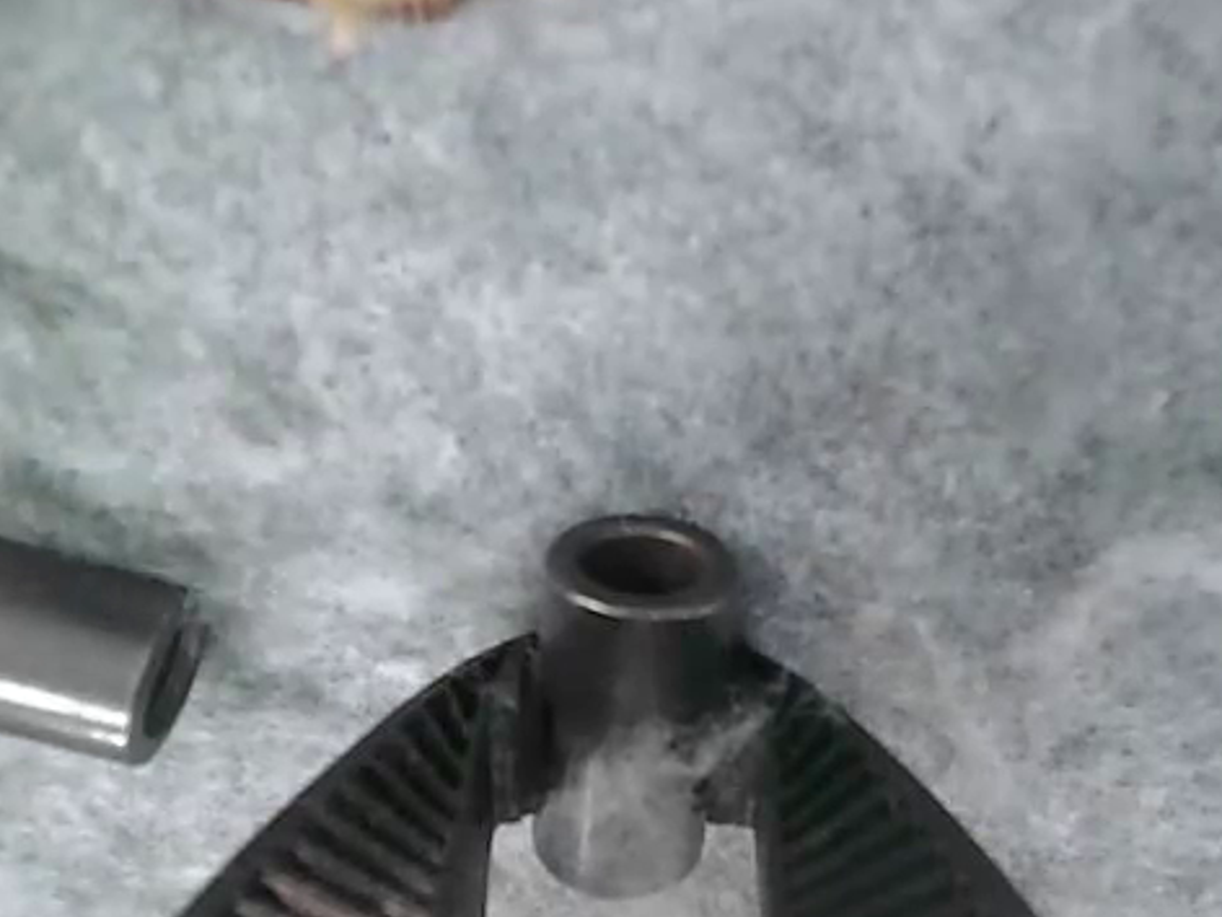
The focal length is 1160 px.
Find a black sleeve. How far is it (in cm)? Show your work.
Position in the image: (622, 734)
Edges: (645, 893), (671, 515)
Size in the image = sqrt((671 - 645)**2 + (893 - 515)**2) = 379 px
Real size ~ 3.7 cm
Distance from the camera = focal length * real size / size in the image = 1160 * 3.7 / 379 = 11.3 cm
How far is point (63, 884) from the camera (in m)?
0.139
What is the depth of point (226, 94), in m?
0.097
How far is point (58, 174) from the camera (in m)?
0.101
